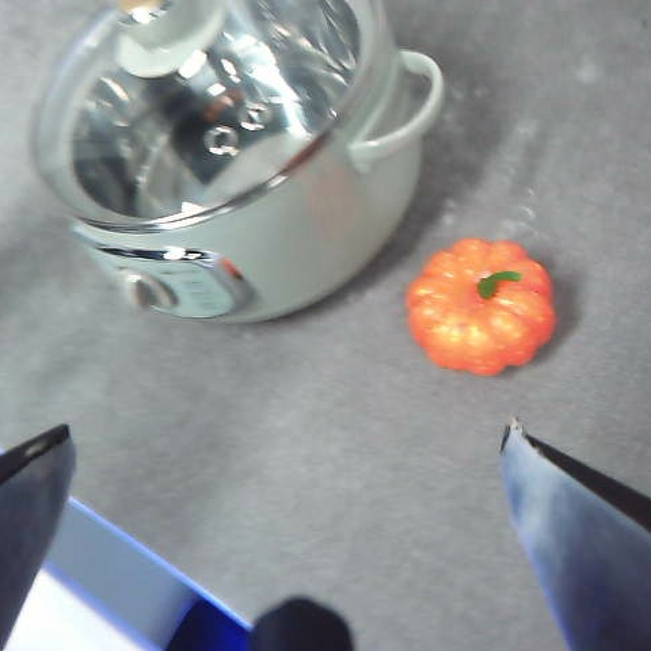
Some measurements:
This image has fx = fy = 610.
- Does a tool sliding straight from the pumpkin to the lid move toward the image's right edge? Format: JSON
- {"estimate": "no"}
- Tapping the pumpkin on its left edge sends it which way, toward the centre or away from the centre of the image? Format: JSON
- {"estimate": "away from the centre"}
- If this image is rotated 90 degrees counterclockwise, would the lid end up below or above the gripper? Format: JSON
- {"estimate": "below"}
